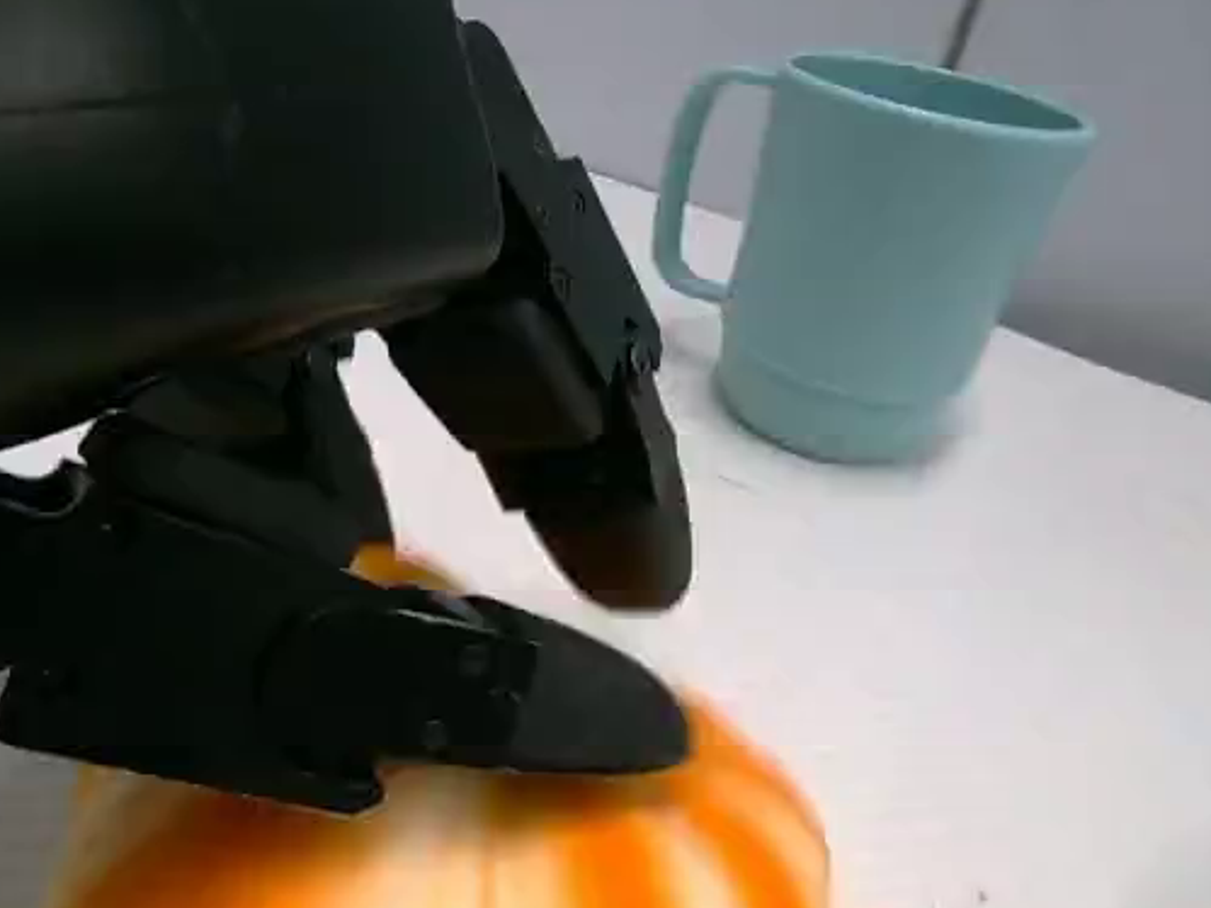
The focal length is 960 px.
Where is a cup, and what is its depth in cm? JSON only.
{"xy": [911, 178], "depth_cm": 23.3}
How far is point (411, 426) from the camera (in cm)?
27.9
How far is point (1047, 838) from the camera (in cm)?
17.4
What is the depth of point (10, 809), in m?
0.16
